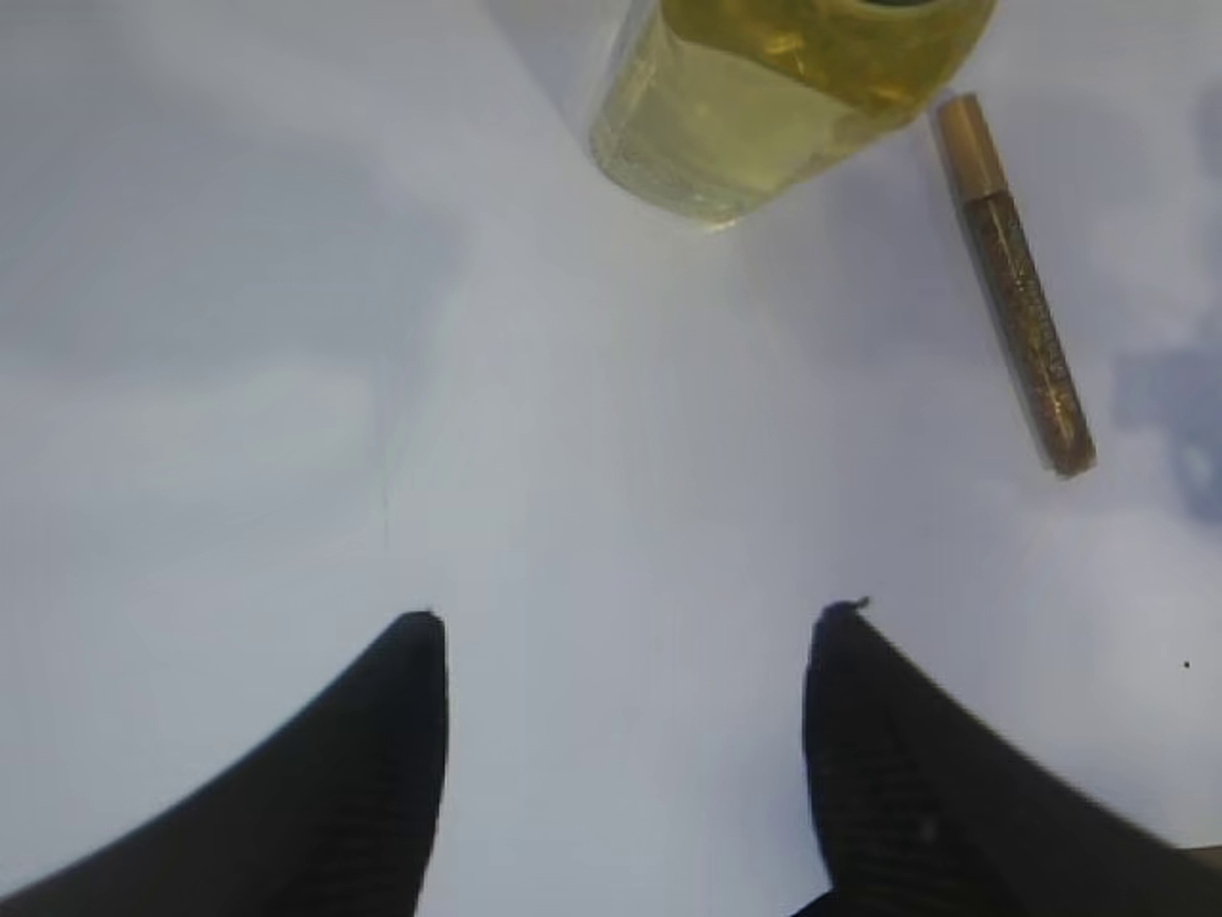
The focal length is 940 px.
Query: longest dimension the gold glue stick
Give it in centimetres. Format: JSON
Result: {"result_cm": 12.9}
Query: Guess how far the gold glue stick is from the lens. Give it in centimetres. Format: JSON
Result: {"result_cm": 30.5}
